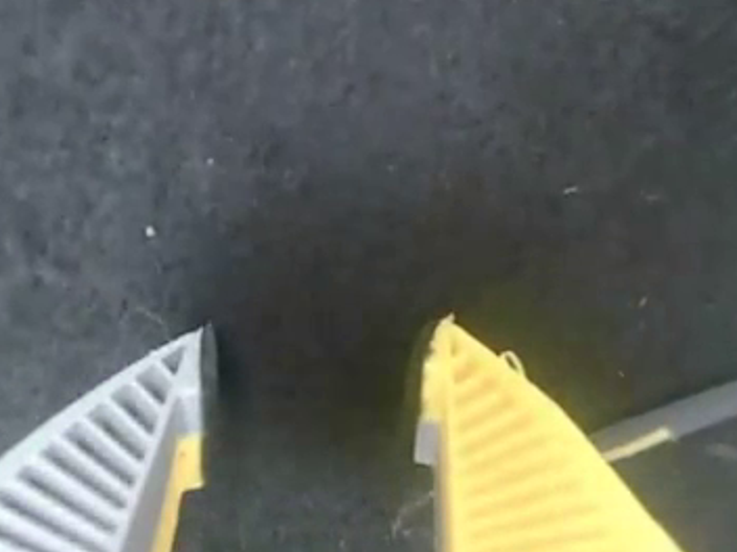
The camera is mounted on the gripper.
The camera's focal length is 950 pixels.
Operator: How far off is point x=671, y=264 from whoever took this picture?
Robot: 11.1 cm
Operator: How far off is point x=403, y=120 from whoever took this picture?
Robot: 10.0 cm
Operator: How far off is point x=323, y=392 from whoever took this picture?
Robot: 11.4 cm
